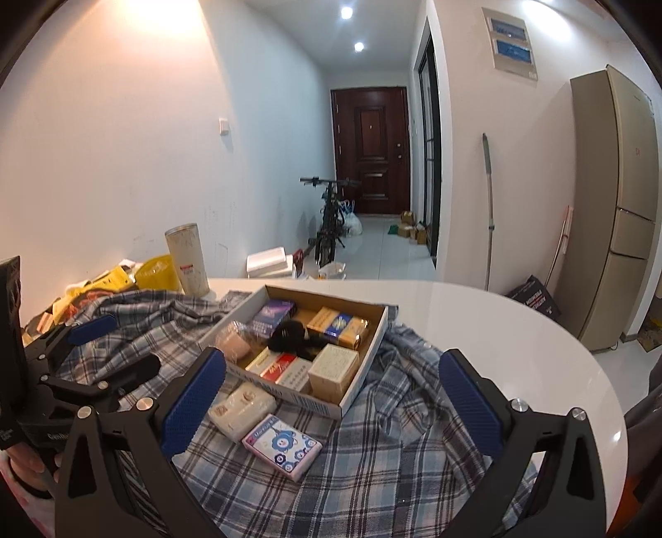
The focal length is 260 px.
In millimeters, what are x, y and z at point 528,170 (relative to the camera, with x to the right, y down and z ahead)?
(1187, -633, 1075)

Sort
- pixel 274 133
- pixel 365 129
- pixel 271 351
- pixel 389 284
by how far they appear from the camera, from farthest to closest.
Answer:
1. pixel 365 129
2. pixel 274 133
3. pixel 389 284
4. pixel 271 351

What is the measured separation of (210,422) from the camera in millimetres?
256

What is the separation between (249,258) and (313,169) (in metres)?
1.754

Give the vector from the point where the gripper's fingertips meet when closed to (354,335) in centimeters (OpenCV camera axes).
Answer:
(3.4, 4.9, 23.0)

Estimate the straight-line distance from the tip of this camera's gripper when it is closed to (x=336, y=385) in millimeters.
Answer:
154

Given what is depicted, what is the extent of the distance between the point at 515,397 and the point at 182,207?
1276 mm

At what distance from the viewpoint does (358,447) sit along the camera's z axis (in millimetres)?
216

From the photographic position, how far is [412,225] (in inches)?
127.41

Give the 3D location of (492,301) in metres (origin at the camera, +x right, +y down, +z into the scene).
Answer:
(0.348, 0.053, 0.463)

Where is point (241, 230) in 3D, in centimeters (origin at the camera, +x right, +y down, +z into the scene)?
(-55.4, -28.8, 150.1)

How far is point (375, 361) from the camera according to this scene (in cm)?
34.1

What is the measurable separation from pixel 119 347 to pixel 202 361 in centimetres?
46.6

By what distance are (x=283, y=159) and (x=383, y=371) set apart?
2097mm

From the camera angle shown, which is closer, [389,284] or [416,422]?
[416,422]

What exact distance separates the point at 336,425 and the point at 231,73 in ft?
5.730

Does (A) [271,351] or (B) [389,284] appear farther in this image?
(B) [389,284]

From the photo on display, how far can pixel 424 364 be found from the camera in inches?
11.47

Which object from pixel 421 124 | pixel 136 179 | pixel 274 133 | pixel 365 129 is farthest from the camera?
pixel 365 129

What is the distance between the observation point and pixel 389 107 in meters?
3.253

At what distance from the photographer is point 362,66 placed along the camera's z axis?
2.784 metres

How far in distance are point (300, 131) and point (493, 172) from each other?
6.265 feet

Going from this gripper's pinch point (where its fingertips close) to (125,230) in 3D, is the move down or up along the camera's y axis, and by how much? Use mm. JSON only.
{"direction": "up", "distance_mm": 205}

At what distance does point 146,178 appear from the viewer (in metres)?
0.755

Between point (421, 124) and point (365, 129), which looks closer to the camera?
point (421, 124)

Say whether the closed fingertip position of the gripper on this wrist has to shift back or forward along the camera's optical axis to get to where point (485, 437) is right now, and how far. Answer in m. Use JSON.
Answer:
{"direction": "back", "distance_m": 0.069}

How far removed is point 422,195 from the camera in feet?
9.867
